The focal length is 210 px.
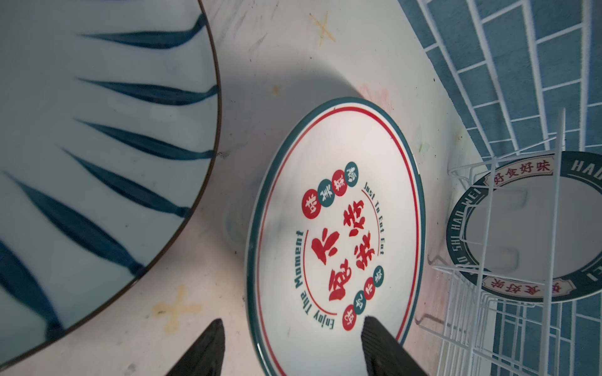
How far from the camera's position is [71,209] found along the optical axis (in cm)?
8.7

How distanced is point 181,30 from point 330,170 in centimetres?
11.5

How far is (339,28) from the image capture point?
0.188 meters

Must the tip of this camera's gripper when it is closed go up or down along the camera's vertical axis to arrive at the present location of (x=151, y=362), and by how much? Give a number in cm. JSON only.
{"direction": "down", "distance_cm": 2.5}

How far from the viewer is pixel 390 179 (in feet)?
0.645

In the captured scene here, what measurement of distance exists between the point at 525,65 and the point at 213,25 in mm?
419

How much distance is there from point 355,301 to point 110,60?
0.690 ft

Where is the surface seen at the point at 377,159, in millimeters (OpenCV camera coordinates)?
(74, -37, 185)

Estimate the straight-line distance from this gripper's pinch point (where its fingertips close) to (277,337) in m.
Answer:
0.037

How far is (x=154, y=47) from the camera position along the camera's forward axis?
0.100 m

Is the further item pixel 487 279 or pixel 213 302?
pixel 487 279

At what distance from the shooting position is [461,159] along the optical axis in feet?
1.265

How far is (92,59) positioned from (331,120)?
12.6 cm

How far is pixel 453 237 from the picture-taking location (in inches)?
13.15

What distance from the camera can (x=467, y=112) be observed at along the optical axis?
1.304 ft

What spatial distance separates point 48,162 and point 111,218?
0.029 meters

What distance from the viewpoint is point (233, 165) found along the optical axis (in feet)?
0.437

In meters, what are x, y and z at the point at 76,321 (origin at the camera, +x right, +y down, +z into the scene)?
(-0.084, 0.041, 0.081)

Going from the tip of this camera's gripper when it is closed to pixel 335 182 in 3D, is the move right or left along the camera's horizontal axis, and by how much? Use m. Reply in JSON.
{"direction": "right", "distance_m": 0.034}

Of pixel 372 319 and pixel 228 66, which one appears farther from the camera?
pixel 228 66

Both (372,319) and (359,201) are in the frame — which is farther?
(359,201)

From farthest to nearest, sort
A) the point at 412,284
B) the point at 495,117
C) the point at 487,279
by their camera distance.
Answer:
the point at 495,117 → the point at 487,279 → the point at 412,284

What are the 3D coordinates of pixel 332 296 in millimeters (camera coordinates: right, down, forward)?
(31, 66, 165)

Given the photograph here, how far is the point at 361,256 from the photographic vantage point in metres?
0.188

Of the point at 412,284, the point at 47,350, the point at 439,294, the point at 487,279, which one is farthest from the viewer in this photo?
the point at 439,294

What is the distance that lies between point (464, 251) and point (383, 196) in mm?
221

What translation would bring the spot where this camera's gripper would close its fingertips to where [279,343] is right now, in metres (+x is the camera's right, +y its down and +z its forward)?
(-0.007, 0.024, 0.030)
